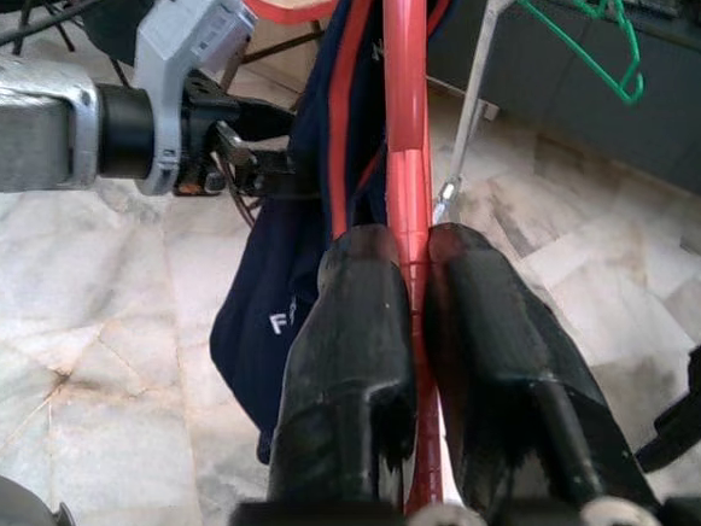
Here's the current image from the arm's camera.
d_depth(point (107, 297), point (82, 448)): 20.8 cm
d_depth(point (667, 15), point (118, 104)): 88.7 cm
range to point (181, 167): 25.9 cm
